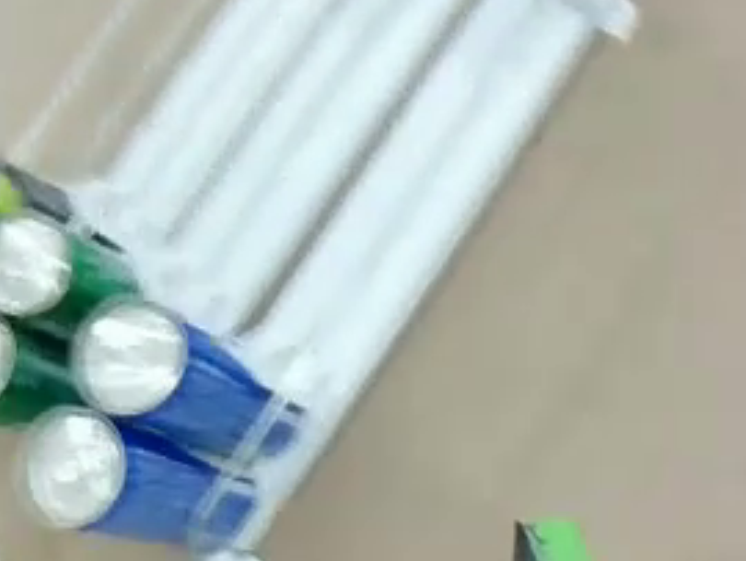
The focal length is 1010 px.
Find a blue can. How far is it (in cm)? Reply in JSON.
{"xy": [150, 368], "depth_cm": 41.2}
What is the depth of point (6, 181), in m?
0.490
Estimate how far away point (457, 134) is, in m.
0.535
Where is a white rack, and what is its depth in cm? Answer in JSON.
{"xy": [321, 139], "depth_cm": 56.7}
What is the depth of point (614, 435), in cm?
46.3
